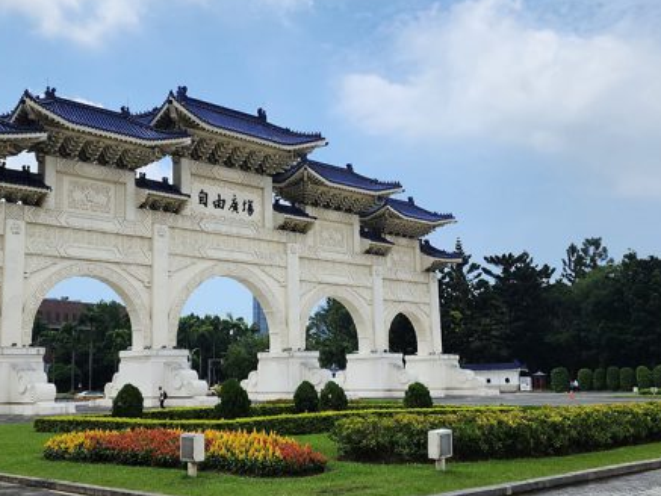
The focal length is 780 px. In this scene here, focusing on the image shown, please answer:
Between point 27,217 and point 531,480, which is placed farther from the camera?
point 27,217

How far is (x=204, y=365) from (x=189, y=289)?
49.2m

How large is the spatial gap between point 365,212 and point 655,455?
91.5 feet

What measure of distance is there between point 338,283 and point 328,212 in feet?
11.5

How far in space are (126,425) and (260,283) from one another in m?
18.8

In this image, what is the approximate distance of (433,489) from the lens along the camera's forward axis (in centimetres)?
914

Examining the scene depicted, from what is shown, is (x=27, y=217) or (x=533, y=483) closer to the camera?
(x=533, y=483)

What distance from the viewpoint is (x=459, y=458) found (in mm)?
12050

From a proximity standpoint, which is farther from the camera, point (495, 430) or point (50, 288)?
point (50, 288)

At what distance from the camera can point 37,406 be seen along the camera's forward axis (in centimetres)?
2489

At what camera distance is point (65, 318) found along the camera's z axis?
77.5 meters

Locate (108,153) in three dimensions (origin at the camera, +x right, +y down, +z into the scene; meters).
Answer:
(-8.45, -3.59, 28.89)

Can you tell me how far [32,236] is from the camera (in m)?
26.9

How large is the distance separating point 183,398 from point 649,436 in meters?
17.9

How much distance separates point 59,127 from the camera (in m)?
27.0

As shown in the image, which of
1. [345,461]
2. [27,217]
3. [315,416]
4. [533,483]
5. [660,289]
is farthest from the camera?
[660,289]

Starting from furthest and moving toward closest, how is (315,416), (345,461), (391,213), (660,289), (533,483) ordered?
(660,289) > (391,213) > (315,416) > (345,461) > (533,483)

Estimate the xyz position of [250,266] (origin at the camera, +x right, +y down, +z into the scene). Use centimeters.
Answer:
(-352, 82, 3378)

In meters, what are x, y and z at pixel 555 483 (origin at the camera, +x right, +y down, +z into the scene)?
(2.87, 3.01, 10.24)

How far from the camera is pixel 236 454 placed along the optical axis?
1045cm

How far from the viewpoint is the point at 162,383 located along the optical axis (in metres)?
29.2

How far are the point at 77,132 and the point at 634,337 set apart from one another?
4030 centimetres

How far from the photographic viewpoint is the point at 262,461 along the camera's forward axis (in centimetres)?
1021
